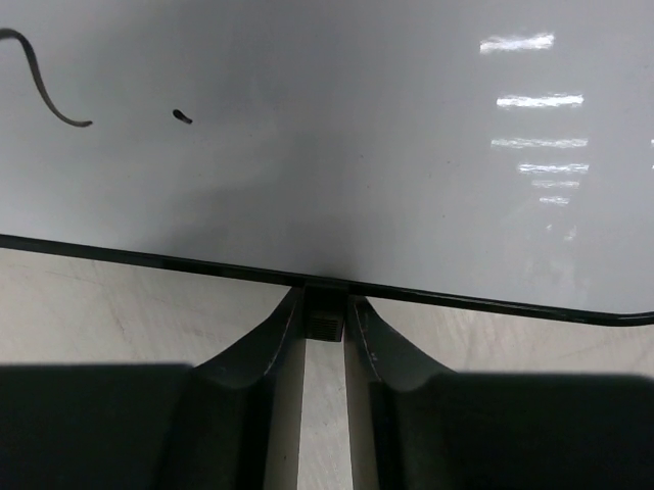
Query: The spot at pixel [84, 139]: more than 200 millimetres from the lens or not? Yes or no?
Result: no
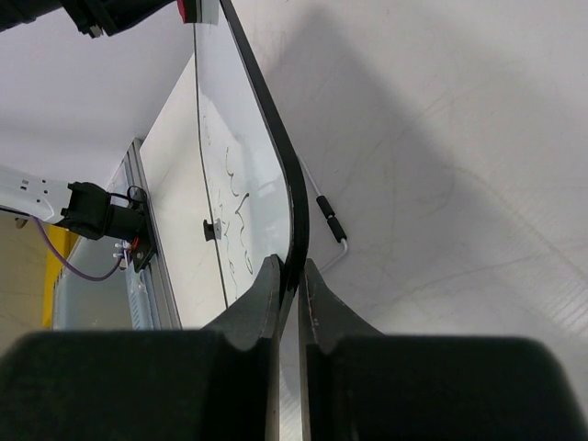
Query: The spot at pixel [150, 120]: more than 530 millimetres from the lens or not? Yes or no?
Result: yes
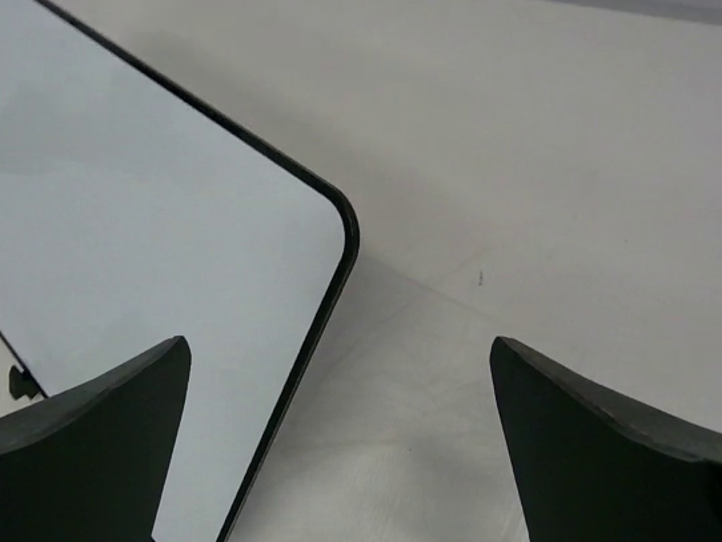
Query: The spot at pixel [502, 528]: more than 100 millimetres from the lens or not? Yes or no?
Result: yes
